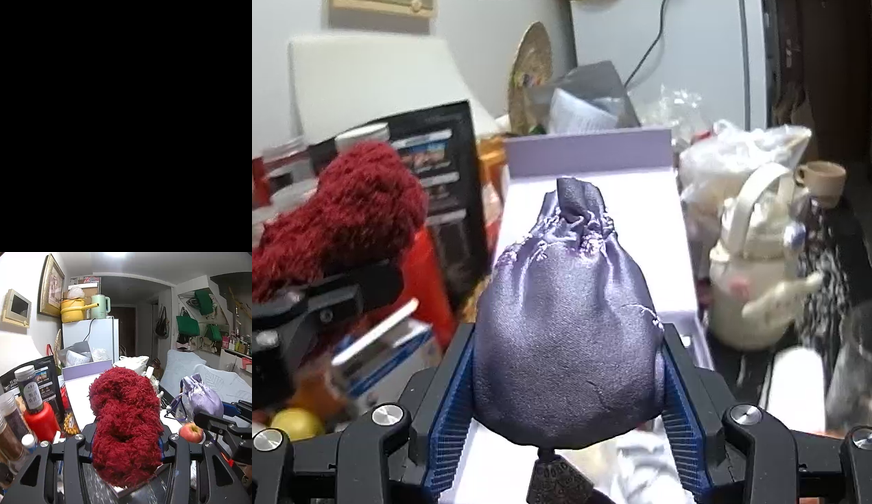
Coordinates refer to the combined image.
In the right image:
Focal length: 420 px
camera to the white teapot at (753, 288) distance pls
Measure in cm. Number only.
38.0
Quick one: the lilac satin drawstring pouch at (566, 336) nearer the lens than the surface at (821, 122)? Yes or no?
Yes
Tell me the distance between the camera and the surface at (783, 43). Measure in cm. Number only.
297.3
